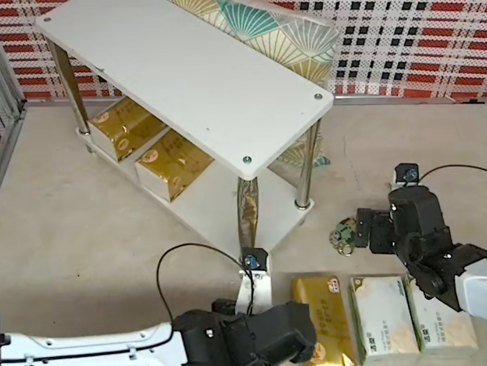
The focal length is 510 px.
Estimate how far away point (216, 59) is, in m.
0.820
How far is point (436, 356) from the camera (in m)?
0.833
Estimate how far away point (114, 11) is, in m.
0.902
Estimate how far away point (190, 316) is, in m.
0.581
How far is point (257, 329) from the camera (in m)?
0.579
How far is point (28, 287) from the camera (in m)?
0.952
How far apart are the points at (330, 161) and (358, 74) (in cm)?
27.3
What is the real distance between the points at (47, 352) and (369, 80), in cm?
101.3
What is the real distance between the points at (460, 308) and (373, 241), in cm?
20.9
